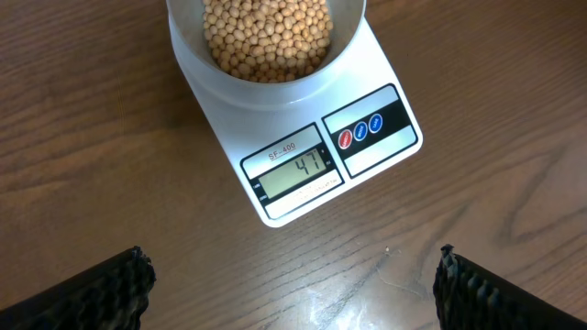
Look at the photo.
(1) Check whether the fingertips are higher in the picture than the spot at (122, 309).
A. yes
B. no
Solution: A. yes
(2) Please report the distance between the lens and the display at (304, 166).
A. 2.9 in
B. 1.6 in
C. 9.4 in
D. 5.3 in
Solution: C. 9.4 in
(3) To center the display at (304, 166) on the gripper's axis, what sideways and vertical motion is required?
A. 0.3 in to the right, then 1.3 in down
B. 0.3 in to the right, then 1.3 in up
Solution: A. 0.3 in to the right, then 1.3 in down
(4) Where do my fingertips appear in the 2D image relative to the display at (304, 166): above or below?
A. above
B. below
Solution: B. below
